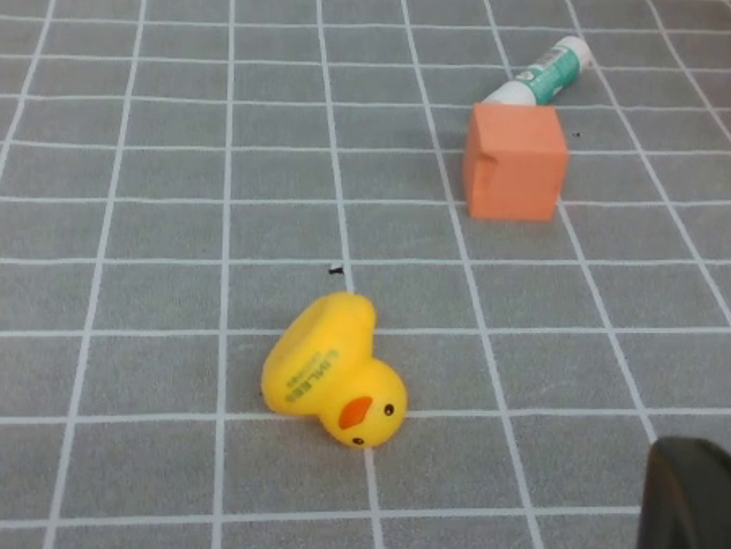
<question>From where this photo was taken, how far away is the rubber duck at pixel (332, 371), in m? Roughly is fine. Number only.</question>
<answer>0.30</answer>
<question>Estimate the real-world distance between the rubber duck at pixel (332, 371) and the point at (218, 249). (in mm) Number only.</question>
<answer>99</answer>
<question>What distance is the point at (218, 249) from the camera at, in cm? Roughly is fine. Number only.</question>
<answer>38</answer>
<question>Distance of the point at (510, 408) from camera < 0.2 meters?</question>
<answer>No</answer>
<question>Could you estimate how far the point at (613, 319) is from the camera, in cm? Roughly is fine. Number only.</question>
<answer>37</answer>
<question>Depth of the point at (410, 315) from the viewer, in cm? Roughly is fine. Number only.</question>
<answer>36</answer>
